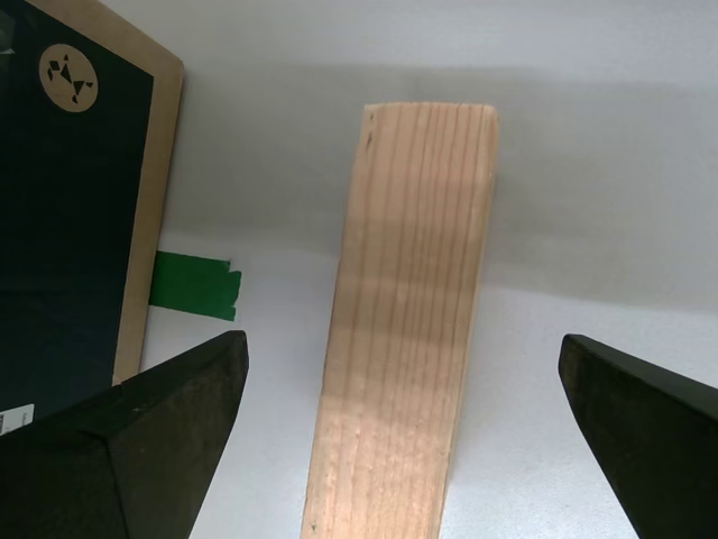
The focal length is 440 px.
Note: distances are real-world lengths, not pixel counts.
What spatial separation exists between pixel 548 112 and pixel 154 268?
0.581 feet

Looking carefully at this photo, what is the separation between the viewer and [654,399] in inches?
3.00

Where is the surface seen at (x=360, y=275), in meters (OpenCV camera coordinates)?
(-0.001, 0.000, 0.113)

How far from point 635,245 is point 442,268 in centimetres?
8.7

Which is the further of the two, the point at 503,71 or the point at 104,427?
the point at 503,71

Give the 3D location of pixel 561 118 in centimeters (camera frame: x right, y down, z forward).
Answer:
(7.2, -5.7, 15.8)

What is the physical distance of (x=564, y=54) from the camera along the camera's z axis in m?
0.158

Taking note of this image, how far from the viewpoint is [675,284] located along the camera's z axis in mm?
148

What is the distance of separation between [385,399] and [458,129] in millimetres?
69

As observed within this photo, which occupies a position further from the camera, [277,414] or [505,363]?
[277,414]

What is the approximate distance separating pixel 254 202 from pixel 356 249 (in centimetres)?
9.1

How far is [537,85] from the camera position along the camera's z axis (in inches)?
6.32

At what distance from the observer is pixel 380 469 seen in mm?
110

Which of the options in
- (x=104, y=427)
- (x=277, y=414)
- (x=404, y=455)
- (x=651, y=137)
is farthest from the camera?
(x=277, y=414)

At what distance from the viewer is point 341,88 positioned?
0.179 metres

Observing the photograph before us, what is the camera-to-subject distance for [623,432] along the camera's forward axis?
0.085 meters

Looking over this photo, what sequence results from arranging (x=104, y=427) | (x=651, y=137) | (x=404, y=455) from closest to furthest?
(x=104, y=427)
(x=404, y=455)
(x=651, y=137)

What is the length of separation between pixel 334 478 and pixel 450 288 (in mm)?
57

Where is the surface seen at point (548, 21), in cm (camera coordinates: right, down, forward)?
(6.8, -9.3, 16.0)

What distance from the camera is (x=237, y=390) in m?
0.101

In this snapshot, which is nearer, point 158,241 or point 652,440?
point 652,440

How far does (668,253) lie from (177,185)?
0.198 metres

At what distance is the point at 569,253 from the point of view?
0.515 ft
